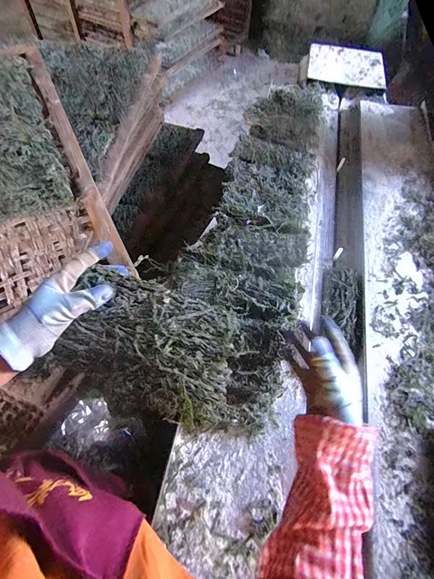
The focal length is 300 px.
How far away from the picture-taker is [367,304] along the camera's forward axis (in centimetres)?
67.5

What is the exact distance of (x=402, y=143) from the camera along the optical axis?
102.0 cm

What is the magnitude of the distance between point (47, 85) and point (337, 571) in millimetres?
1067

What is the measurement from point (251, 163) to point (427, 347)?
617mm

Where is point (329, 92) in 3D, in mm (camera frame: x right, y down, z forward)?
(445, -777, 1187)

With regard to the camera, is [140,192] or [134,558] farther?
[140,192]

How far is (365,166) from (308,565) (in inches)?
38.58

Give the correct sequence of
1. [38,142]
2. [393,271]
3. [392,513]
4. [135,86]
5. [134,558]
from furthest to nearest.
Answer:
[135,86] → [393,271] → [38,142] → [392,513] → [134,558]

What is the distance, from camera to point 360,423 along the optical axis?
35.5 centimetres

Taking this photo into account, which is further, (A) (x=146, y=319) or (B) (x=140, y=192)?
(B) (x=140, y=192)

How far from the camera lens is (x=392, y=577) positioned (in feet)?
1.445

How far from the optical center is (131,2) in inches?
73.92

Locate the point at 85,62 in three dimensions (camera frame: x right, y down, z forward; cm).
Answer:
(-43.1, -74.3, 98.5)

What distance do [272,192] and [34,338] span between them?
0.658 meters

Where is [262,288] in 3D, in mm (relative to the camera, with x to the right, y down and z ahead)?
(77, -1, 513)

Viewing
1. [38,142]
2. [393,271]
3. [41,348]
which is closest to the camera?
[41,348]

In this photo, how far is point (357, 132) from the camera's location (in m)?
1.017

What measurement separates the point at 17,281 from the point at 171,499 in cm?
44.4

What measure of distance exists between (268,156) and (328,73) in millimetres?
699

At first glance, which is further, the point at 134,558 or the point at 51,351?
the point at 51,351

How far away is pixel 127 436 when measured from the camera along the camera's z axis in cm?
126.0

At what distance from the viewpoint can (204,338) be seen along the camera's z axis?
0.369 metres

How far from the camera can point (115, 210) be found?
895mm
